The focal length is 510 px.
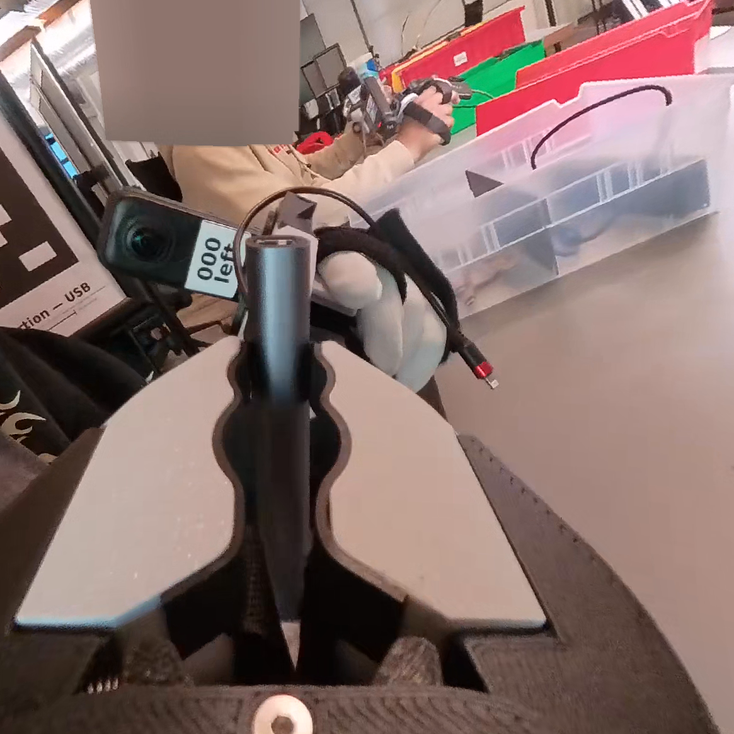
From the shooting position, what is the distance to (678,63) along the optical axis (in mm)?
746

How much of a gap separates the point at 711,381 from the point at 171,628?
1.102 feet

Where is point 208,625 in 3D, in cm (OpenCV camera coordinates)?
(-2.3, 3.7, 6.9)

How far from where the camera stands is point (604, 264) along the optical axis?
0.479 m

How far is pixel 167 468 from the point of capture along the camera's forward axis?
81 millimetres

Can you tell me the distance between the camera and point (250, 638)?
0.109 m

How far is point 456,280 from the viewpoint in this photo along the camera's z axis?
1.538ft

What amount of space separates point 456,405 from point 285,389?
0.879ft

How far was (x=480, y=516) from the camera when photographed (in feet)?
0.269

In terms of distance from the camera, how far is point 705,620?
8.61 inches

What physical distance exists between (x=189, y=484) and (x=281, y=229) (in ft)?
0.438

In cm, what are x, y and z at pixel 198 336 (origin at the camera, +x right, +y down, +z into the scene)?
(-32.4, -5.5, 91.3)

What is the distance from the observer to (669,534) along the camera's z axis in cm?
25.3

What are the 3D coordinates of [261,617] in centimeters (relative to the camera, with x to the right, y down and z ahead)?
(-2.4, 5.6, 10.9)

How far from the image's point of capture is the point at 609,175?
443mm
